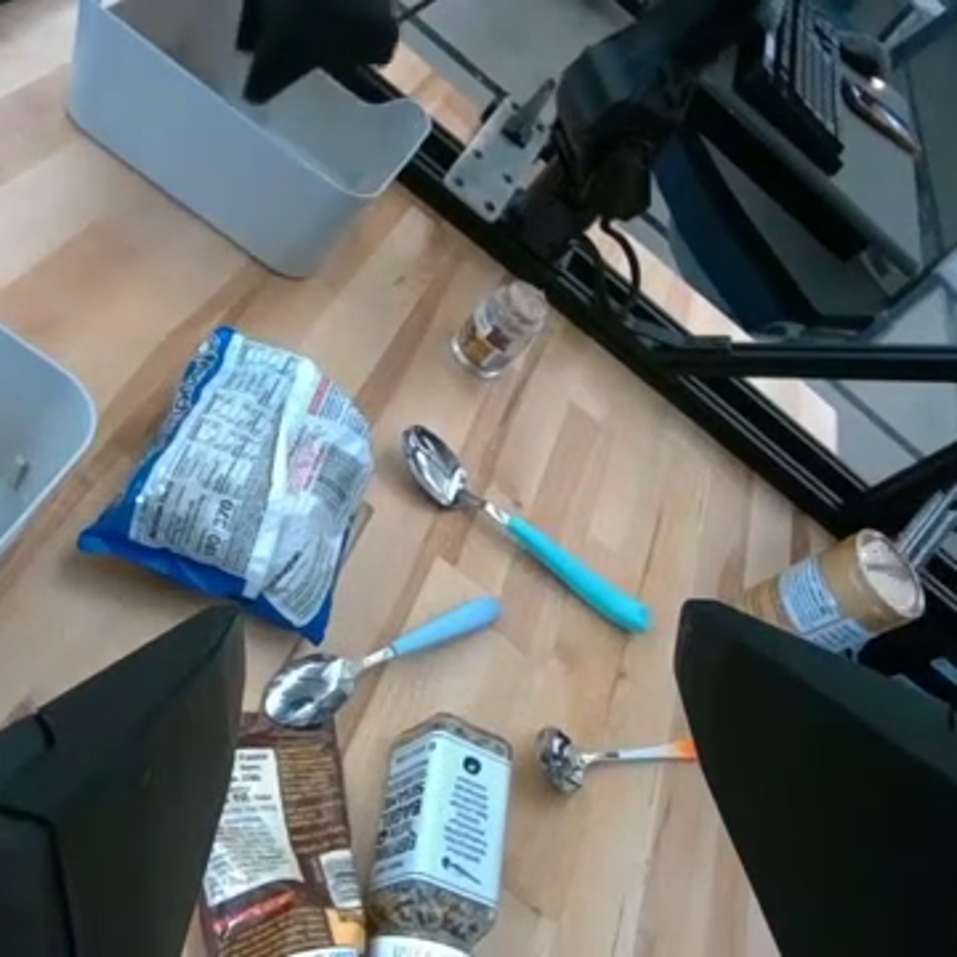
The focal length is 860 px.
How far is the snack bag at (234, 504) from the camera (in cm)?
41.3
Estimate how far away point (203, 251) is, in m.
0.512
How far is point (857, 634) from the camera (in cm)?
51.7
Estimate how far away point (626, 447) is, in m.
0.632
